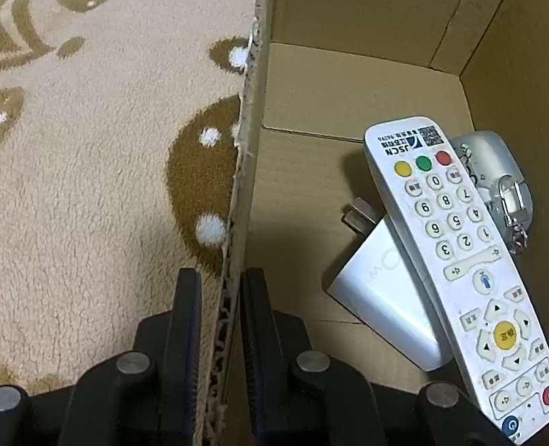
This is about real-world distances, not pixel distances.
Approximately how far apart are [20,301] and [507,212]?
228mm

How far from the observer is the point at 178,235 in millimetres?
197

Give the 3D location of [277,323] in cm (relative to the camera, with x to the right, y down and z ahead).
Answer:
(0.1, 2.4, 9.8)

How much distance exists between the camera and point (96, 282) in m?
0.183

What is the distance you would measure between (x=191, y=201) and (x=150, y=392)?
13.8 cm

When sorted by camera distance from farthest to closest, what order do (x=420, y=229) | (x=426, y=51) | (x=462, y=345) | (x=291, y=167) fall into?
(x=426, y=51), (x=291, y=167), (x=420, y=229), (x=462, y=345)

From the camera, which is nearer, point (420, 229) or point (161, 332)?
point (161, 332)

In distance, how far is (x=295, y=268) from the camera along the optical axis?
7.64 inches

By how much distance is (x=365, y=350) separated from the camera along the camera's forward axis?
0.180m

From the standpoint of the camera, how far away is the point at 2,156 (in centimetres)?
21.2

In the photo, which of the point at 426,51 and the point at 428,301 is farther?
the point at 426,51

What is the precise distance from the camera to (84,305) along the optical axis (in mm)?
178

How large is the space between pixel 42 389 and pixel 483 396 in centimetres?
18.2

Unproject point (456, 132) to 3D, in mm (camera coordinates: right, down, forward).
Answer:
(112, -52, 235)

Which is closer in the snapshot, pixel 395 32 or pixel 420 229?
pixel 420 229

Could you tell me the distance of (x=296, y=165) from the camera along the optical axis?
8.51 inches

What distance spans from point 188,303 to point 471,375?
0.105 meters

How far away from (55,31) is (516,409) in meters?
0.371

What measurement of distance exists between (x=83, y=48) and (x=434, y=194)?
0.249 m

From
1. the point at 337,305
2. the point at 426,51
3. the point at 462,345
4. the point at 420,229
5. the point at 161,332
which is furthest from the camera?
the point at 426,51

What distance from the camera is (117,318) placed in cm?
17.8

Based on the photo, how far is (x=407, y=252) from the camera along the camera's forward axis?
0.168 meters

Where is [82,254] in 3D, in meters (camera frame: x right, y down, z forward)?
(-0.093, 0.017, 0.189)
